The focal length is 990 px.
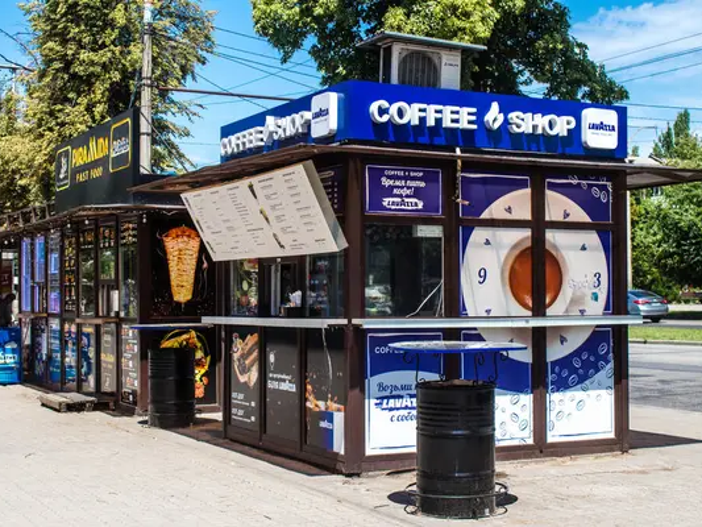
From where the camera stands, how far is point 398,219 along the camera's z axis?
9739 millimetres

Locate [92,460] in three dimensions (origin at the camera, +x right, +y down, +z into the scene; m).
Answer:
(-2.81, 2.14, 10.76)

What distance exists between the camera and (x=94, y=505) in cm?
843

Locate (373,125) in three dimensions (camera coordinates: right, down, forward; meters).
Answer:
(0.22, -1.34, 9.63)

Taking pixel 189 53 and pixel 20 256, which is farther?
pixel 189 53

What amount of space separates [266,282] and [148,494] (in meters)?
3.28

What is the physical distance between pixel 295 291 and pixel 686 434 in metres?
5.56

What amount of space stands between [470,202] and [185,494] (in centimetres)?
403

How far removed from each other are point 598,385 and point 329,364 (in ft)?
10.0

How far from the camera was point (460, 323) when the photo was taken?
390 inches

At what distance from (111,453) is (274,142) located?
397cm

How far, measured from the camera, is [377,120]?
31.5 ft

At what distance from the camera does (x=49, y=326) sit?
18.8m

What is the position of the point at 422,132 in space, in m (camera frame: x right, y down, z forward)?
(0.71, -1.31, 9.90)

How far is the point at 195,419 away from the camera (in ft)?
46.3

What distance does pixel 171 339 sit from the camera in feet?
48.0

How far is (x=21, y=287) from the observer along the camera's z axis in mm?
20567

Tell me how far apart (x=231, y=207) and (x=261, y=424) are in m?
2.50

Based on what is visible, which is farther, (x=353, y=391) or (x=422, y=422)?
(x=353, y=391)

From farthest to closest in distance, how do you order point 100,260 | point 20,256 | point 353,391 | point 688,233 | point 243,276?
point 688,233 → point 20,256 → point 100,260 → point 243,276 → point 353,391

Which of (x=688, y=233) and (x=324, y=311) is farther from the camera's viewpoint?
(x=688, y=233)

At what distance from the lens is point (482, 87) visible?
1171 inches

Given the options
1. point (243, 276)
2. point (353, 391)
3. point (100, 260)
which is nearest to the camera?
point (353, 391)
